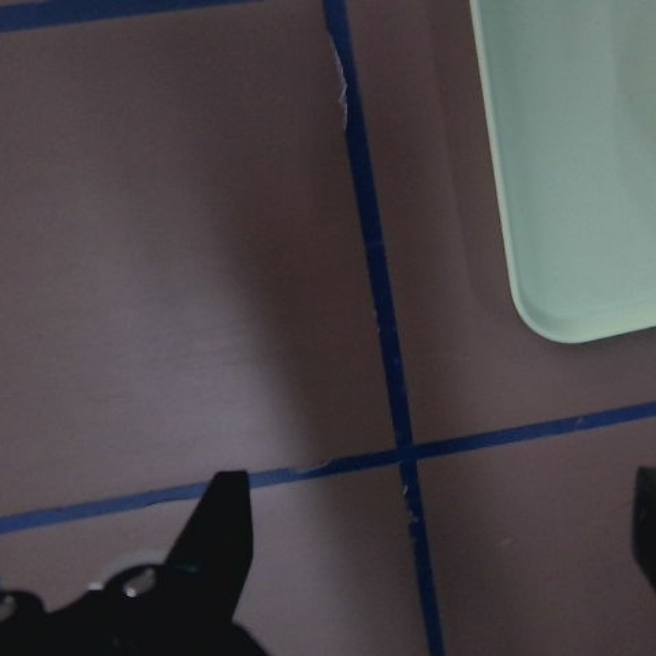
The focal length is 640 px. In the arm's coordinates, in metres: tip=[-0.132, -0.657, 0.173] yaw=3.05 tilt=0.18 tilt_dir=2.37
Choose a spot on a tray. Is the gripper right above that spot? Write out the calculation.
Tray: at (640, 224)
Going straight down, the gripper lands at: (378, 298)
Gap right in the image ≈ 0.134 m
Gap up in the image ≈ 0.031 m
Image right, in the arm's axes = (cos(yaw), sin(yaw)) = (cos(3.05), sin(3.05)) = (-0.996, 0.091)
Image up, in the arm's axes = (-sin(yaw), cos(yaw)) = (-0.091, -0.996)
Move = gap right × image right + gap up × image up = 0.134 × (-0.996, 0.091) + 0.031 × (-0.091, -0.996) = (-0.136, -0.019) m
New position = tip + move = (-0.132, -0.657) + (-0.136, -0.019) = (-0.268, -0.676) m
Distance to move = √((-0.136)² + (-0.019)²) = 0.137 m
Lined up (within 0.02 m)? 0.137 ≥ 0.02, so no
